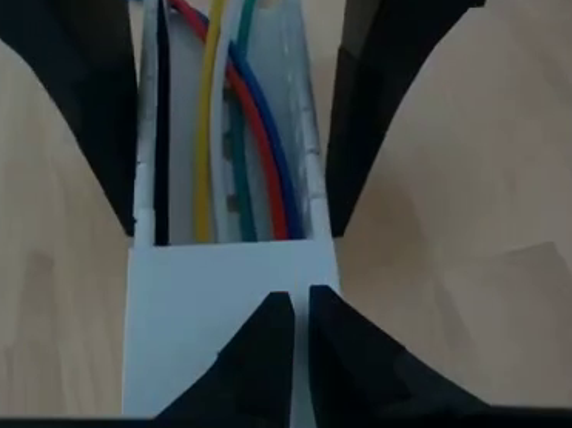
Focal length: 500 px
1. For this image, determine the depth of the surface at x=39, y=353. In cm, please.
15.6 cm
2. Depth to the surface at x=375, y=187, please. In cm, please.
19.2 cm
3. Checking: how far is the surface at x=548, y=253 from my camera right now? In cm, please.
18.3 cm
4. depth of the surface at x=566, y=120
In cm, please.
21.0 cm
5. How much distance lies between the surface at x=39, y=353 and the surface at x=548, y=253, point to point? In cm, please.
17.8 cm
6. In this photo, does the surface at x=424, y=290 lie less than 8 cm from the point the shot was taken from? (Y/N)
N
